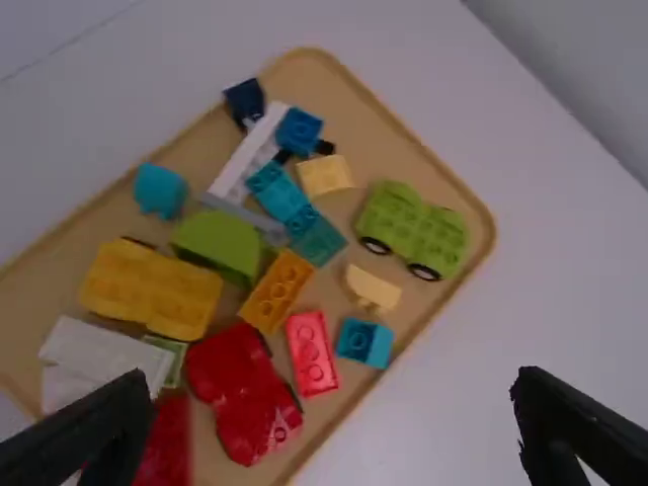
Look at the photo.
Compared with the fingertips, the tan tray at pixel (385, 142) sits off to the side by 2 inches right.
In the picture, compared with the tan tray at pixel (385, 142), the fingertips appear lower.
